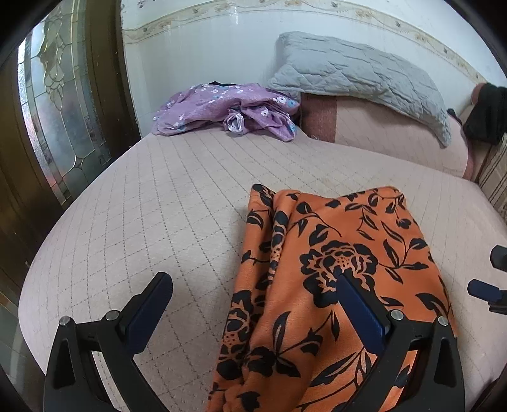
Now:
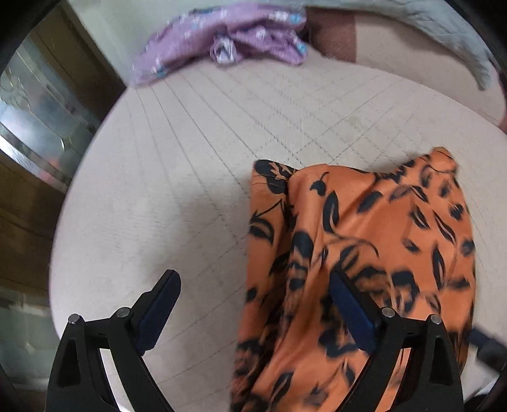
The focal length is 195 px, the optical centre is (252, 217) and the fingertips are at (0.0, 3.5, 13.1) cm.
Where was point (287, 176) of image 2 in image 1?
[272, 196]
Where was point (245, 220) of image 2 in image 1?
[240, 232]
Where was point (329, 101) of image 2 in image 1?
[308, 167]
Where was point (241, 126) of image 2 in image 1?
[242, 178]
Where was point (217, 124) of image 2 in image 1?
[224, 174]
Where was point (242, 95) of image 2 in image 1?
[244, 158]
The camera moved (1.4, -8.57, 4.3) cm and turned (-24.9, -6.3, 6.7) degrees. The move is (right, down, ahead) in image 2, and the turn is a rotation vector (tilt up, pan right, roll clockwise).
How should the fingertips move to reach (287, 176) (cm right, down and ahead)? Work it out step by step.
In image 1: (272, 196)
Lens distortion: small
Without the rotation = (272, 196) rotated by (24.9, 6.3, -6.7) degrees = (291, 94)
Shift in y = 94 - 176 = -82 px
Pixels from centre = 94 - 217 = -123 px
Depth = (focal length * move down - pixels from centre * move ahead) / shift = (195 * (-8.57) - (-123) * 4.3) / (-82) = (-1671.15 - (-528.9)) / (-82) = -1142.25 / (-82) = 13.9 cm
Right of the camera = (x - centre x) * depth / focal length = (287 - 252) * 13.9 / 195 = 2.5 cm
Down from the camera = (y - centre y) * depth / focal length = (176 - 217) * 13.9 / 195 = -2.9 cm
From the fingertips = (right, down, depth) - fingertips = (2.5, -2.9, 13.9) - (0.0, 3.5, 13.1) = (2.5, -6.4, 0.8) cm
If I closed now, would that point be between the fingertips? no
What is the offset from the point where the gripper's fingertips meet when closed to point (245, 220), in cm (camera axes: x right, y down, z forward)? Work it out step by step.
In image 1: (240, 232)
Lens distortion: small
Without the rotation = (240, 232) rotated by (24.9, 6.3, -6.7) degrees = (258, 144)
Shift in y = 144 - 220 = -76 px
Pixels from centre = 144 - 217 = -73 px
Depth = (focal length * move down - pixels from centre * move ahead) / shift = (195 * (-8.57) - (-73) * 4.3) / (-76) = (-1671.15 - (-313.9)) / (-76) = -1357.25 / (-76) = 17.9 cm
Right of the camera = (x - centre x) * depth / focal length = (245 - 252) * 17.9 / 195 = -0.6 cm
Down from the camera = (y - centre y) * depth / focal length = (220 - 217) * 17.9 / 195 = 0.3 cm
From the fingertips = (right, down, depth) - fingertips = (-0.6, 0.3, 17.9) - (0.0, 3.5, 13.1) = (-0.6, -3.2, 4.8) cm
If I closed now, would that point be between the fingertips? no
